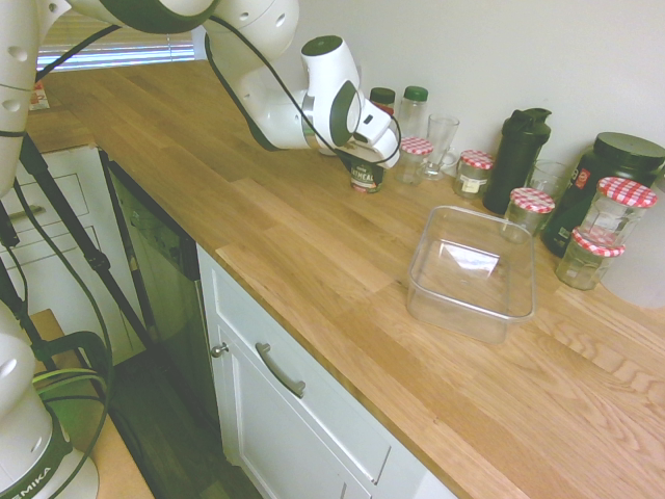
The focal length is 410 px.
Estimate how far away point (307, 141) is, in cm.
66.0
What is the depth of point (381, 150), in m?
0.754
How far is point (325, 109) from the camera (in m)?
0.622
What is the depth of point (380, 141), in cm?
75.2
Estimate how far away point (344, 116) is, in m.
0.630
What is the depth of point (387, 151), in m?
0.762
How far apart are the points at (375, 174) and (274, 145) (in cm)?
26.7
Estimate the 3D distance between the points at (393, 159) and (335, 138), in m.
0.184
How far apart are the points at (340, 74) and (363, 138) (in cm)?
13.3
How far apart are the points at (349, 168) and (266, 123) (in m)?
0.316
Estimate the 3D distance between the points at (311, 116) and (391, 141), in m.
0.194
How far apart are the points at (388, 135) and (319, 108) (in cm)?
18.0
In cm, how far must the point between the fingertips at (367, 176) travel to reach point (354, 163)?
4.1
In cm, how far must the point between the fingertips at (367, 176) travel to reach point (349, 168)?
4.4
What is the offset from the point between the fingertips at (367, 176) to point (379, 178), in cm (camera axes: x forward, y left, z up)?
-5.0, -2.3, -1.4
